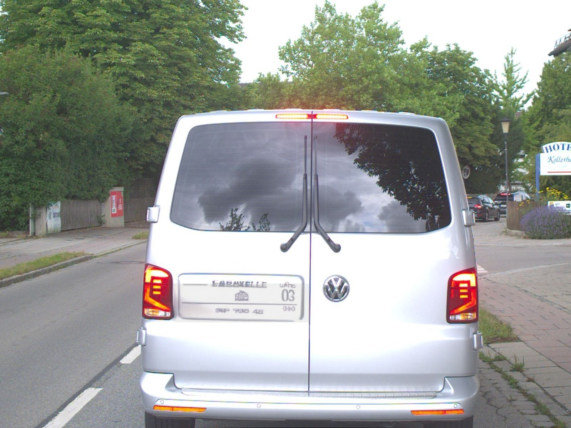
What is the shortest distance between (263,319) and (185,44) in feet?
144

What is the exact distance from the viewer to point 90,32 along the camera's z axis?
164 ft

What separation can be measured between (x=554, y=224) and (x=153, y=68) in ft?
67.8

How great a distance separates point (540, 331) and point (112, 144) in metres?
33.4

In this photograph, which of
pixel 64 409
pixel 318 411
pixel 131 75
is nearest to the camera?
pixel 318 411

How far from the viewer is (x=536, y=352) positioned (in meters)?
11.6

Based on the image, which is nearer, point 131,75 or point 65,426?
point 65,426

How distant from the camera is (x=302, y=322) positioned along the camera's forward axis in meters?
6.16

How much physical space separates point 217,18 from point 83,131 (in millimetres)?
15734

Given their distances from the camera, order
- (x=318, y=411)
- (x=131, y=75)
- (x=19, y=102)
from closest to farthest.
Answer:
(x=318, y=411) → (x=19, y=102) → (x=131, y=75)

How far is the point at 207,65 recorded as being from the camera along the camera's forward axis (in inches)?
2028

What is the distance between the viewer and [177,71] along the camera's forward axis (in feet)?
161

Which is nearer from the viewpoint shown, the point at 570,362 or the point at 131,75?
the point at 570,362

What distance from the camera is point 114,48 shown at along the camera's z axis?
49.1 meters

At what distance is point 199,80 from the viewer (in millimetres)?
49891

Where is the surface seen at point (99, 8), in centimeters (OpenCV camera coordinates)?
(-740, -814, 4866)

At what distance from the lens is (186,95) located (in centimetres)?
4949

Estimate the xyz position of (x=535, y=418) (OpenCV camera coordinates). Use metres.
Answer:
(1.73, 1.40, 8.42)

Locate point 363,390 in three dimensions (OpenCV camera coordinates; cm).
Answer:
(39, 88, 614)

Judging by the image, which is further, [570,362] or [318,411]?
[570,362]

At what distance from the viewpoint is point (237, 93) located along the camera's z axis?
50888mm

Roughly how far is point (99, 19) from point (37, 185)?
13.2m

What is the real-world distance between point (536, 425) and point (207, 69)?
140 ft
